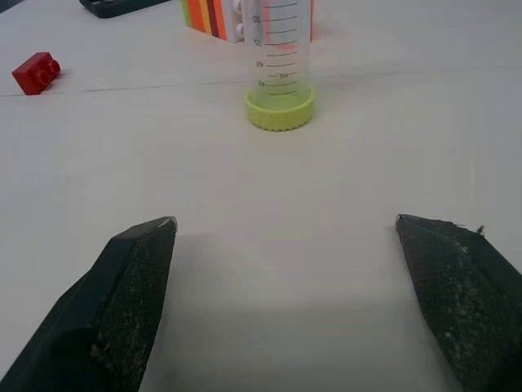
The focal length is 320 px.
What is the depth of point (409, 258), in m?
0.092
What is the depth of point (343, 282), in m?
0.098
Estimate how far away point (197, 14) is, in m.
0.273
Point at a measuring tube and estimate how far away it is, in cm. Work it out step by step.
Position in the image: (279, 57)
Edges: (248, 66), (308, 64)
Apparent span = √((308 − 248)² + (66 − 64)²) = 60 px
Physical span ≈ 3.0 cm
Distance from the camera = focal length × physical span ÷ apparent span = 320 × 3.0 ÷ 60 = 16.0 cm
